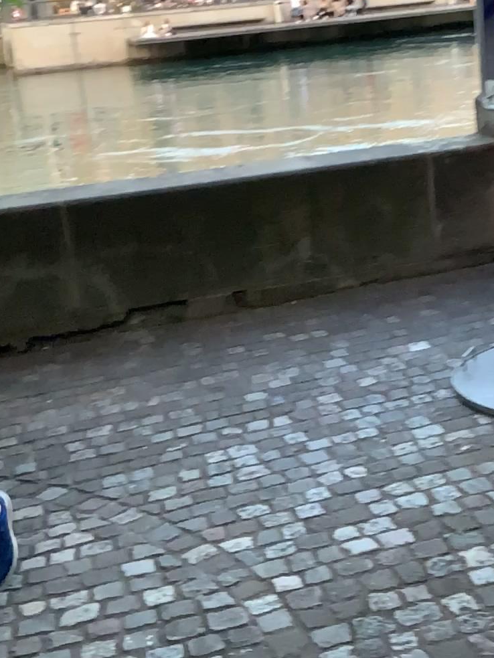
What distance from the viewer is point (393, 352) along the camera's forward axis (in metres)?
4.68

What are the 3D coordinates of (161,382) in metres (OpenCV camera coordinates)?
(-0.37, 0.23, 4.74)

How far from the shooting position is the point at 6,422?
454 centimetres

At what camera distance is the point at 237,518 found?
3.39m

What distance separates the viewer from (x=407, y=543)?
3.06 metres

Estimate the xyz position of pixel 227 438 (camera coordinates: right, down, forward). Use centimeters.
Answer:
(-7, 40, 406)

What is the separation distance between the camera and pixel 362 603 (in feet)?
9.12

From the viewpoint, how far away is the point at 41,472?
3.98 m

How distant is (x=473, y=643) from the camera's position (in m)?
2.53

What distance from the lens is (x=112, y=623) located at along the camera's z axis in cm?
288

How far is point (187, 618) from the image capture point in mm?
2843
